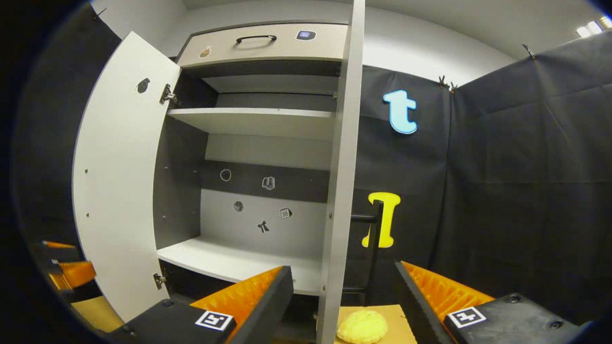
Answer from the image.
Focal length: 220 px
Q1. Depth to the point at (437,25), please. [centimetres]
A1. 171.8

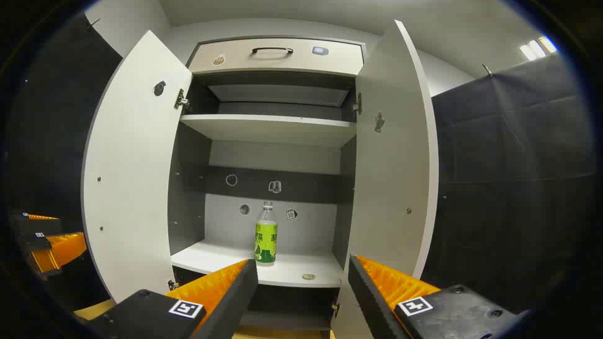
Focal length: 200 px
Q2. Depth to the point at (406,129), please. [centimetres]
A2. 23.9

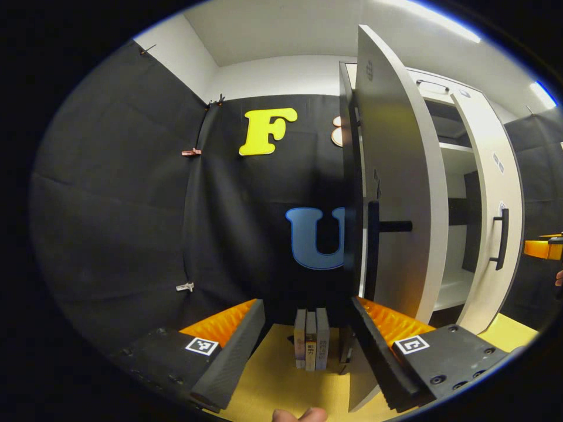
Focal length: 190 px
Q3. Depth to the point at (229,160), please. [centimetres]
A3. 89.5

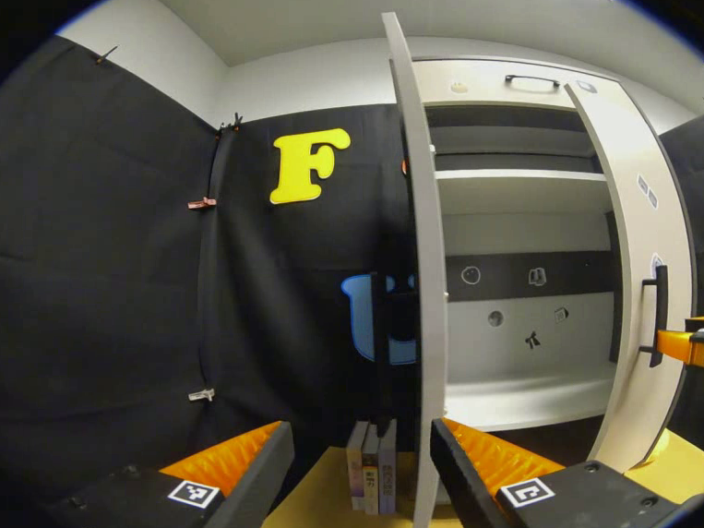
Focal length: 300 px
Q4. Depth to the point at (481,445), please. [centimetres]
A4. 9.6

